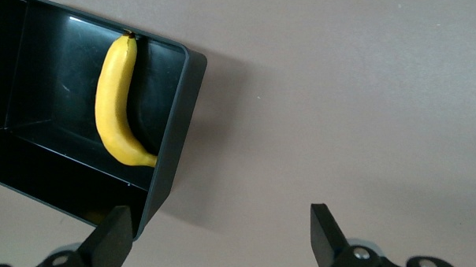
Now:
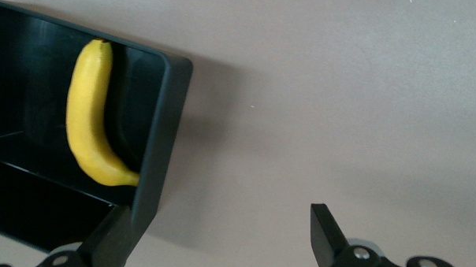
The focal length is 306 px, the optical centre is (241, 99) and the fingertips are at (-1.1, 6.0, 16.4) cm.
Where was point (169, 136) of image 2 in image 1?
[184, 121]
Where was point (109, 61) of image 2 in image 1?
[134, 55]
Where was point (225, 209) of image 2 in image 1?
[232, 193]
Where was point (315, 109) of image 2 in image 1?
[315, 102]
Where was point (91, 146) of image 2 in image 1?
[115, 129]
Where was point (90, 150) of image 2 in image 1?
[114, 132]
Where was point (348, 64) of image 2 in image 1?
[344, 61]
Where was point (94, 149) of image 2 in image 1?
[118, 131]
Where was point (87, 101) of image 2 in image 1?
[113, 89]
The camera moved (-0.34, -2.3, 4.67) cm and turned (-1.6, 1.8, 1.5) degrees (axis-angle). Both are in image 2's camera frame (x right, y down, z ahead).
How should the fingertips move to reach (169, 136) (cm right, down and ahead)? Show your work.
In image 1: (184, 121)
Lens distortion: small
Corrected for the turn = (184, 121) rotated by (1.6, -1.8, -1.5) degrees = (175, 114)
Shift in y = 114 - 136 = -22 px
Pixels from centre = 114 - 99 = 15 px
Depth = (focal length · move down - pixels from centre · move ahead) / shift = (306 · (-2.3) - 15 · 4.67) / (-22) = (-703.8 - 70.05) / (-22) = -773.85 / (-22) = 35.2 cm
Right of the camera = (x - centre x) · depth / focal length = (169 - 241) · 35.2 / 306 = -8.3 cm
Down from the camera = (y - centre y) · depth / focal length = (136 - 99) · 35.2 / 306 = 4.3 cm
Offset = (right, down, depth) - fingertips = (-8.3, 4.3, 35.2) - (-1.1, 6.0, 16.4) = (-7.2, -1.7, 18.8) cm
Between the fingers? no
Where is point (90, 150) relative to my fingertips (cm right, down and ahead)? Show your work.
In image 1: (114, 132)
Lens distortion: small
Corrected for the turn = (114, 132) rotated by (1.6, -1.8, -1.5) degrees = (104, 127)
Shift in y = 127 - 150 = -23 px
Pixels from centre = 127 - 99 = 28 px
Depth = (focal length · move down - pixels from centre · move ahead) / shift = (306 · (-2.3) - 28 · 4.67) / (-23) = (-703.8 - 130.76) / (-23) = -834.56 / (-23) = 36.3 cm
Right of the camera ≈ -18.1 cm
Down from the camera ≈ 6.1 cm
Offset = (right, down, depth) - fingertips = (-18.1, 6.1, 36.3) - (-1.1, 6.0, 16.4) = (-17.0, 0.1, 19.9) cm
Between the fingers? no
